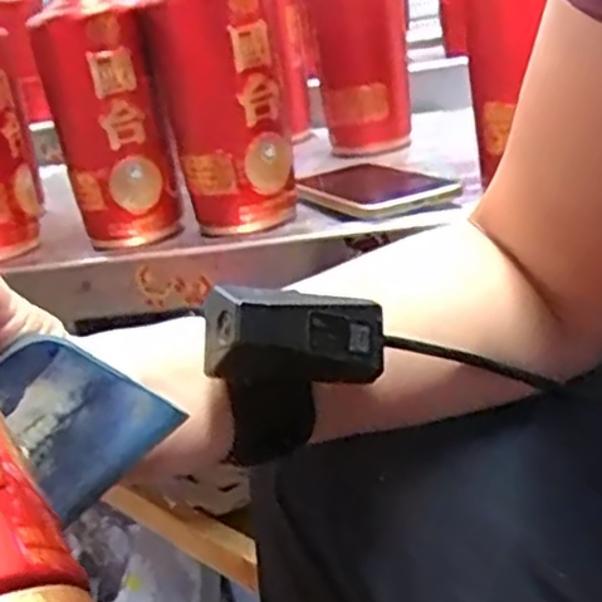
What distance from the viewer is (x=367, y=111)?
764 mm

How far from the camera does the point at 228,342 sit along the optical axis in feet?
0.935

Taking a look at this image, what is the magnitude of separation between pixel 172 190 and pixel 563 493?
364mm

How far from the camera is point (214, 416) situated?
319 mm

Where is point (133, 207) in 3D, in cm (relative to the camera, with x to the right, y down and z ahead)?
(-12.1, -6.7, 59.6)

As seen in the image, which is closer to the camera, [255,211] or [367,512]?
[367,512]

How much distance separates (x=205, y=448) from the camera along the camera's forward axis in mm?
322

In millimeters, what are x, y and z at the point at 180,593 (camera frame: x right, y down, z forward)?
(-118, 286, 793)

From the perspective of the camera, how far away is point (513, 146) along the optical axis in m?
0.367

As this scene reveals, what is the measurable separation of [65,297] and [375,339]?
308 millimetres

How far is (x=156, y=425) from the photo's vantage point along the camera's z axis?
0.285 meters

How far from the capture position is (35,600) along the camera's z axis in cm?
15.6

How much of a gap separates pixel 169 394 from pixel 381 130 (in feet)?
1.671

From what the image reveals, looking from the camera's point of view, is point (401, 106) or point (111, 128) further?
point (401, 106)

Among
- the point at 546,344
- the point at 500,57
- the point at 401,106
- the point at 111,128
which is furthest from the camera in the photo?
the point at 401,106

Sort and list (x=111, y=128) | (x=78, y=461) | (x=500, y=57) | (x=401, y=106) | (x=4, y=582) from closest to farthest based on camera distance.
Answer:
(x=4, y=582) < (x=78, y=461) < (x=500, y=57) < (x=111, y=128) < (x=401, y=106)

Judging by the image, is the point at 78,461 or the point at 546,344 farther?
the point at 546,344

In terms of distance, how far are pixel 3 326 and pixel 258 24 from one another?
34.7 cm

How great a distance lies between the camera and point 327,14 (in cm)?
76.1

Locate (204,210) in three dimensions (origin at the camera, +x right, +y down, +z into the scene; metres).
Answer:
(-0.072, -0.067, 0.617)

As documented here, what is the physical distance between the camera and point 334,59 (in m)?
0.766

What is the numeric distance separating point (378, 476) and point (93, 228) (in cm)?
32.6

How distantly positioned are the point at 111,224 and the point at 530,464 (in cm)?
35.6
